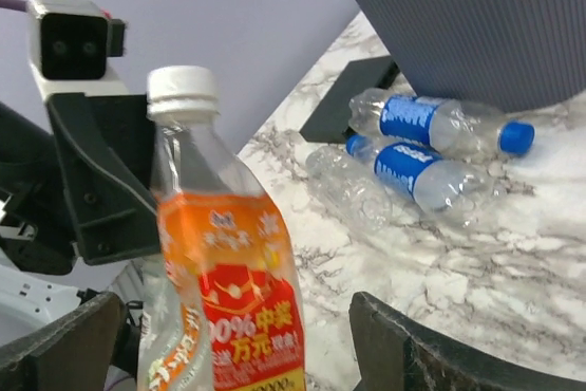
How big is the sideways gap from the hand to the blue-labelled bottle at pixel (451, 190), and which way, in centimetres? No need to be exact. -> 19 centimetres to the right
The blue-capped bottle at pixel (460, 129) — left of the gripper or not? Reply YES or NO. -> NO
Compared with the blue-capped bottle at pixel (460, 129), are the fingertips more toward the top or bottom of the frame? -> bottom
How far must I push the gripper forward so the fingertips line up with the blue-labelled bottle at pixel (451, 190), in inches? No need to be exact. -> 8 inches
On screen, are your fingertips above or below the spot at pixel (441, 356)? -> above
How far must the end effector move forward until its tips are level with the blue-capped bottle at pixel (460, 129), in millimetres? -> 301 millimetres
